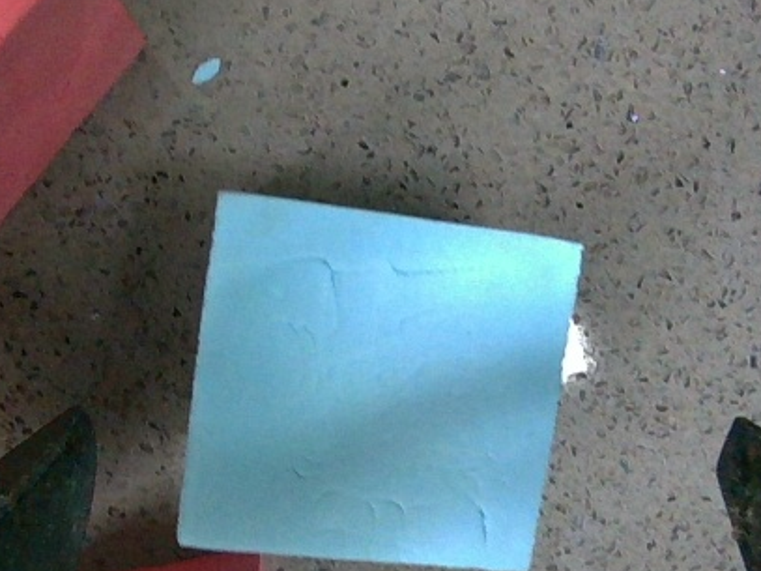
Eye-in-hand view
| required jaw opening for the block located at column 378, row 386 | 0.059 m |
